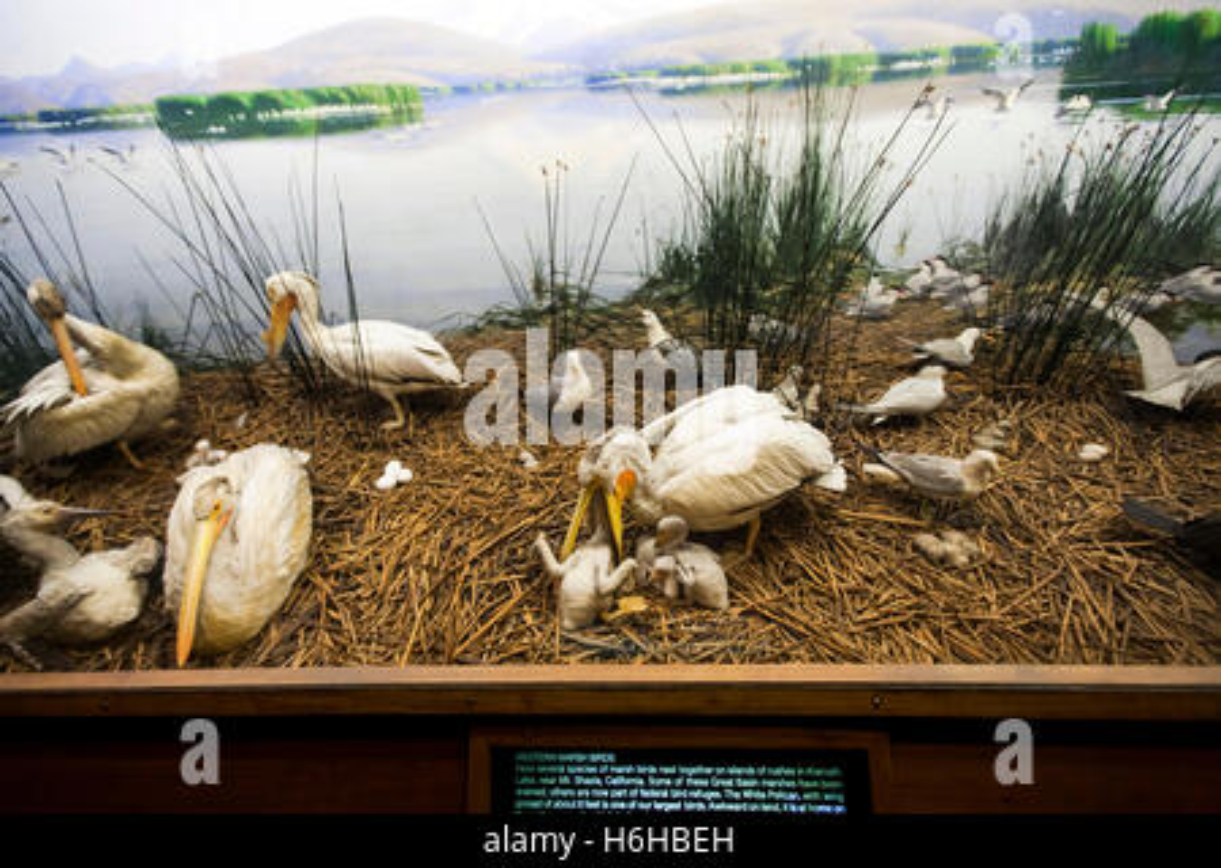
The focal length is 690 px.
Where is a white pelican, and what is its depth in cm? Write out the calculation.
Pixel: (706, 465)
Endpoints: (582, 489), (828, 440)
Size in the image = √((828 − 582)² + (489 − 440)²) = 251 px
Real size ≈ 75.0 cm
Distance = focal length × real size / size in the image = 690 × 75.0 / 251 = 206.2 cm
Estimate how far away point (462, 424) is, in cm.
273.1
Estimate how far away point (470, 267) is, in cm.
278.7
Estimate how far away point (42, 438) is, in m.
2.372
